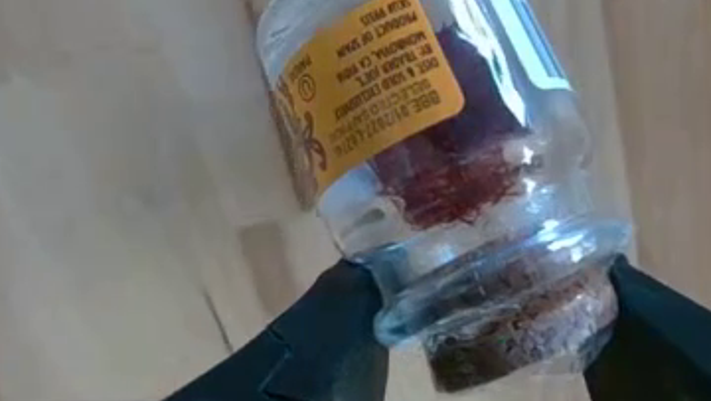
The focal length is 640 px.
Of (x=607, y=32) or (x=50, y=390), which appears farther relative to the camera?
(x=50, y=390)

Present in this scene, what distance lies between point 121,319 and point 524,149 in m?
0.105

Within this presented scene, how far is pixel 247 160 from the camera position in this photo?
0.449 feet

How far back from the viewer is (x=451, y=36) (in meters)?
0.085

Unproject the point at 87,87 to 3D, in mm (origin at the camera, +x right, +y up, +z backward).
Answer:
(-53, 23, -132)

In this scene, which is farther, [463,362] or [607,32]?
[607,32]

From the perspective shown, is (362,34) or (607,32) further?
(607,32)

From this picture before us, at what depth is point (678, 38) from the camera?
0.128 m

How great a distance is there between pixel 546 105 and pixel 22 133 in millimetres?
105

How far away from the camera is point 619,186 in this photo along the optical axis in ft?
0.456

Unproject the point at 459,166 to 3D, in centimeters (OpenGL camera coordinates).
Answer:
(1.4, 0.4, -8.2)

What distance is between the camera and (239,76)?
0.131m

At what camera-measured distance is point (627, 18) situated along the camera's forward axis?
0.126 meters

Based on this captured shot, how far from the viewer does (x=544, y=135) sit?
8.4 centimetres

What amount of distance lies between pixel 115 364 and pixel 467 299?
103 mm

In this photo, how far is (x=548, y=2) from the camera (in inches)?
4.94

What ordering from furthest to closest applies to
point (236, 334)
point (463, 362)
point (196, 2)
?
1. point (236, 334)
2. point (196, 2)
3. point (463, 362)

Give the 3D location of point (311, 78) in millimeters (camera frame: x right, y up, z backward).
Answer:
(-6, 18, -92)

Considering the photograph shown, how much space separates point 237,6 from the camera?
0.126m

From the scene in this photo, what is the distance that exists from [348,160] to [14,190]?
85 millimetres

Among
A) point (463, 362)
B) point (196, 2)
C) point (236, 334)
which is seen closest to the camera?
point (463, 362)

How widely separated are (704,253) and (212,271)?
113 millimetres

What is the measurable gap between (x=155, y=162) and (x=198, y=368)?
0.162ft
